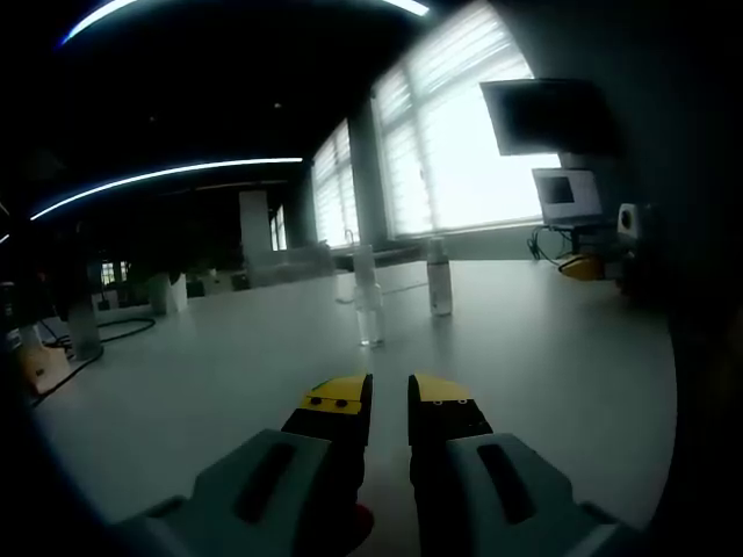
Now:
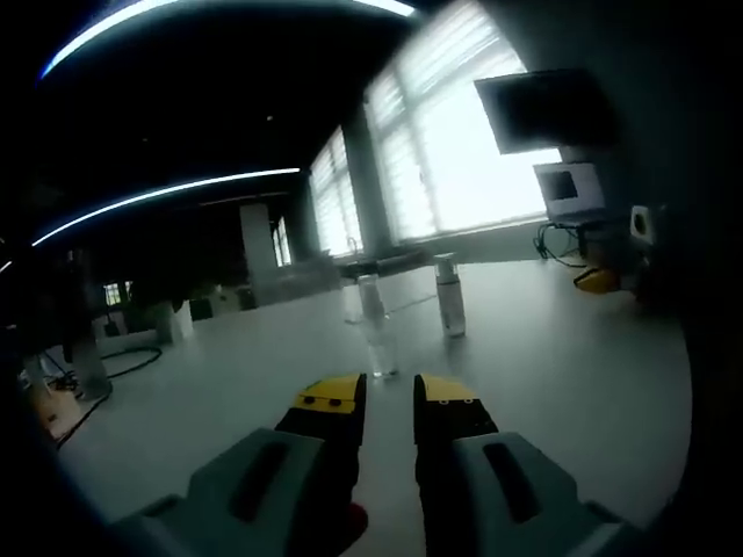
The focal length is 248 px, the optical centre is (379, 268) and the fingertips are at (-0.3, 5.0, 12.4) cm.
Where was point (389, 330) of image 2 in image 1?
[378, 302]
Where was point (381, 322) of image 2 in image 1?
[371, 289]
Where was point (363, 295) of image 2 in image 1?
[356, 266]
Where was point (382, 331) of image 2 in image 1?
[372, 300]
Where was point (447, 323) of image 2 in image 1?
[434, 302]
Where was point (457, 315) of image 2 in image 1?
[445, 295]
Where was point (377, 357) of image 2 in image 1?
[366, 325]
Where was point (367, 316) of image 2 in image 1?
[358, 283]
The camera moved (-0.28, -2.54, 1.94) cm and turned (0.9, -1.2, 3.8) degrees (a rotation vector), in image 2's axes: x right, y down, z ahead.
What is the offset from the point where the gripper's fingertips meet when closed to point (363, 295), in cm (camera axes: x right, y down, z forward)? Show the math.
In image 1: (356, 266)
Lens distortion: small
Corrected for the turn = (356, 266) rotated by (-0.9, 1.2, -3.8) degrees = (361, 271)
Parallax in y = 271 - 295 = -24 px
Pixels from centre = 271 - 268 = 3 px
Depth = (focal length * move down - pixels from centre * move ahead) / parallax = (248 * (-2.54) - 3 * 1.94) / (-24) = (-629.92 - 5.82) / (-24) = -635.74 / (-24) = 26.5 cm
Right of the camera = (x - centre x) * depth / focal length = (363 - 379) * 26.5 / 248 = -1.7 cm
Down from the camera = (y - centre y) * depth / focal length = (295 - 268) * 26.5 / 248 = 2.9 cm
Offset = (right, down, depth) - fingertips = (-1.7, 2.9, 26.5) - (-0.3, 5.0, 12.4) = (-1.4, -2.1, 14.1) cm
Would closing now pinch that exact spot? no
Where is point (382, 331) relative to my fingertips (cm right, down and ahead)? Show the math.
In image 1: (372, 300)
Lens distortion: small
Corrected for the turn = (372, 300) rotated by (-0.9, 1.2, -3.8) degrees = (379, 304)
Parallax in y = 304 - 331 = -27 px
Pixels from centre = 304 - 268 = 36 px
Depth = (focal length * move down - pixels from centre * move ahead) / parallax = (248 * (-2.54) - 36 * 1.94) / (-27) = (-629.92 - 69.84) / (-27) = -699.76 / (-27) = 25.9 cm
Right of the camera: about 0.4 cm
Down from the camera: about 6.8 cm
Offset = (right, down, depth) - fingertips = (0.4, 6.8, 25.9) - (-0.3, 5.0, 12.4) = (0.7, 1.8, 13.5) cm
Would closing now pinch that exact spot? no
